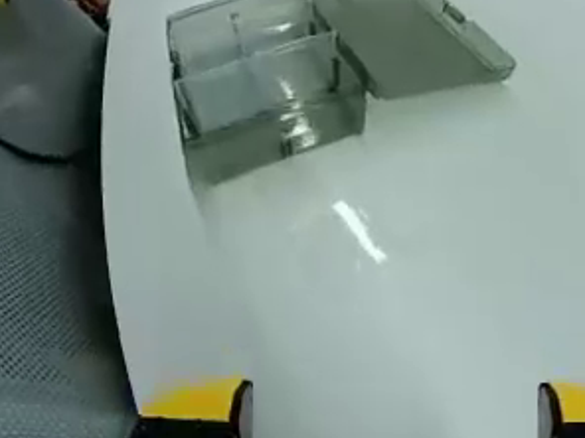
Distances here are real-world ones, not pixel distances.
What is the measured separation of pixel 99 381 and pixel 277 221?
0.14 m

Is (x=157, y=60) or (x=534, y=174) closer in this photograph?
(x=534, y=174)

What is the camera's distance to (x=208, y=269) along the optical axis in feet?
0.78

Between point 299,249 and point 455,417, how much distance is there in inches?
4.86

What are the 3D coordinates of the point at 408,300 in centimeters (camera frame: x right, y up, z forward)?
(5.9, -4.4, 20.8)

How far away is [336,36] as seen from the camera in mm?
258

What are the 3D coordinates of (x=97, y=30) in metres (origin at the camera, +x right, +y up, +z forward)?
(-0.239, 0.211, 0.413)

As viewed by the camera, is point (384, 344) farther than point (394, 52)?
No

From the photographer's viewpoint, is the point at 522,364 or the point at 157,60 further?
the point at 157,60

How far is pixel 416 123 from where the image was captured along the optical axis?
271mm

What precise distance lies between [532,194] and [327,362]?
16.1cm

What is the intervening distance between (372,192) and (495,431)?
0.15m

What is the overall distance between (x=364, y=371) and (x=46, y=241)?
8.83 inches

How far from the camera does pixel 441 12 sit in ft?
1.01

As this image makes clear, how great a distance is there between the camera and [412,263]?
0.22 meters

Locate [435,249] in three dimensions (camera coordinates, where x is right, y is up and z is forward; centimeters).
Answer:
(7.9, -1.8, 22.0)

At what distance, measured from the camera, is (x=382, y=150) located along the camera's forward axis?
0.26m

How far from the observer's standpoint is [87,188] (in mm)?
319

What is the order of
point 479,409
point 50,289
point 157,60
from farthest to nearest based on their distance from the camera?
point 157,60 > point 50,289 > point 479,409

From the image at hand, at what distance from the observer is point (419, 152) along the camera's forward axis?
257mm

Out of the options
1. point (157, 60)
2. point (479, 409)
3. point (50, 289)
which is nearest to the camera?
point (479, 409)

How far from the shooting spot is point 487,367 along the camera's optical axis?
182 millimetres

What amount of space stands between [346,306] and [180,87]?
0.17m
